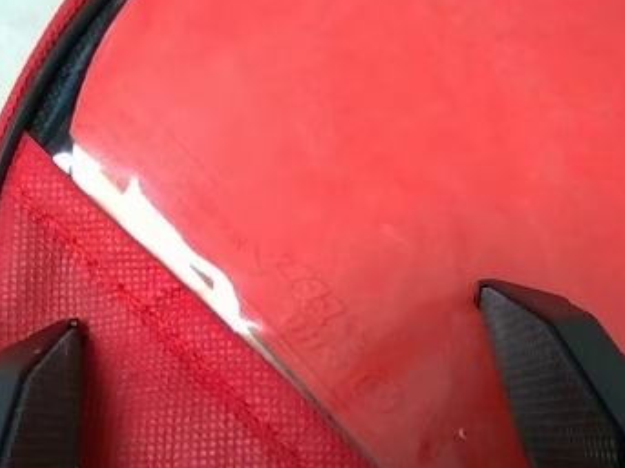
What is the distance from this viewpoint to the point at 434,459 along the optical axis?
0.119m

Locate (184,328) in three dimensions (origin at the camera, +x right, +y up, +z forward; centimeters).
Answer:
(-2.1, -1.6, 11.8)

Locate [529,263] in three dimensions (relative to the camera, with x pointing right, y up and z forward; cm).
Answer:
(3.8, -0.5, 12.7)

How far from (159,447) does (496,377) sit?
0.058 m

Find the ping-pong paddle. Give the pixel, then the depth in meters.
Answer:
(472, 121), 0.132 meters

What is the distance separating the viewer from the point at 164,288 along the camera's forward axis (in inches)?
4.67

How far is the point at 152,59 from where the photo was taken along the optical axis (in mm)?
129

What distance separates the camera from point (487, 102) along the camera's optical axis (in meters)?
0.133

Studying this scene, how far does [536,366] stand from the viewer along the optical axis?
10.5cm

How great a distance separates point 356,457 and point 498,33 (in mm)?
81

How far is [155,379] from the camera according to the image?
11.7cm

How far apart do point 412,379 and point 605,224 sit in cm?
4.4

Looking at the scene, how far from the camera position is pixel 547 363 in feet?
0.332

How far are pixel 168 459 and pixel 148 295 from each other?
27mm

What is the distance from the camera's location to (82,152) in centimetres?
12.4
